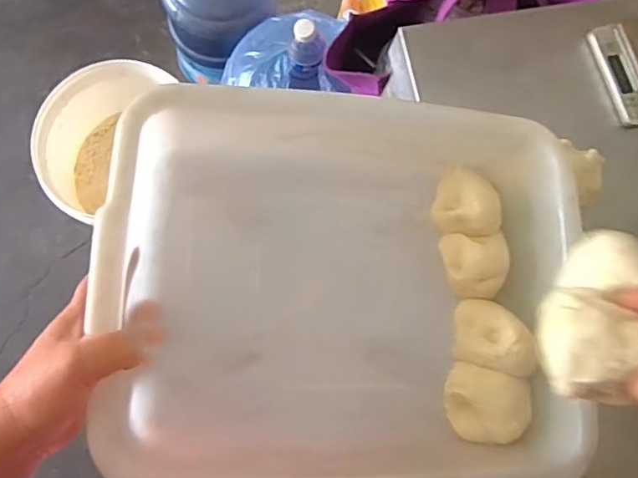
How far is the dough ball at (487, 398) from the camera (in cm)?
43.5
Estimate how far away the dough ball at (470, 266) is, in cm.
46.4
